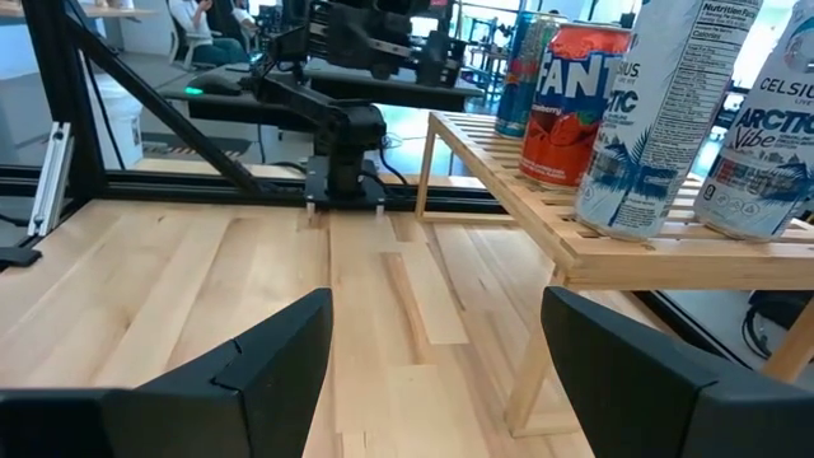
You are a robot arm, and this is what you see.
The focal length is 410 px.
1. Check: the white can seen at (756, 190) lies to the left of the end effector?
no
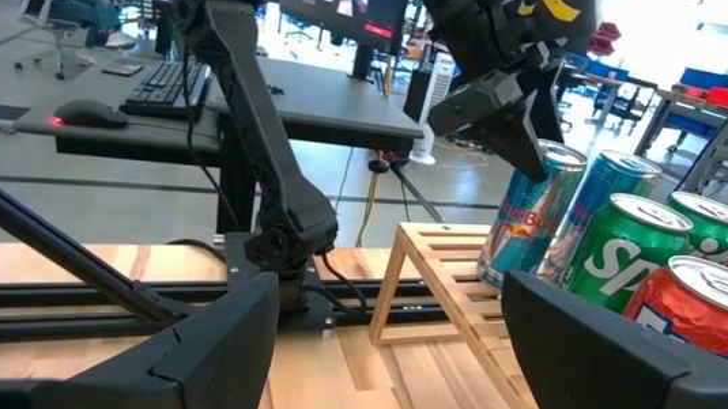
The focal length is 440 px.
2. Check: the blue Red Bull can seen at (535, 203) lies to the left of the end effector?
no
